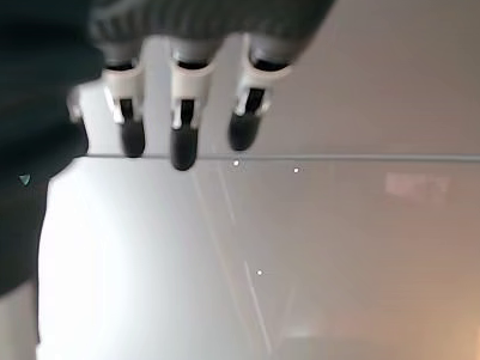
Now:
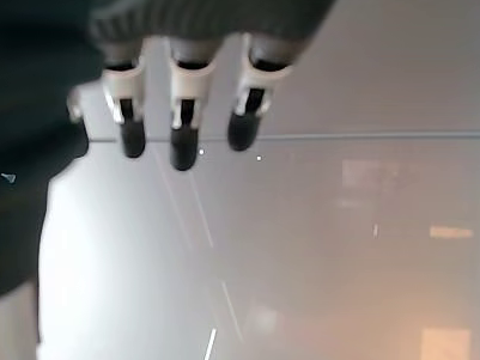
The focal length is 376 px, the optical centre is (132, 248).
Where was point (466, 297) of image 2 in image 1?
out of view
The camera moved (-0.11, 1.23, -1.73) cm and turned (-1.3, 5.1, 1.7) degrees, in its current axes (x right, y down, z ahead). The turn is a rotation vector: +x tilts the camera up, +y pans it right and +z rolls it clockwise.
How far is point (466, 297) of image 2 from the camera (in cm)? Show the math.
Match in image 1: out of view, so can't triangulate
Depth ≈ 27.9 cm
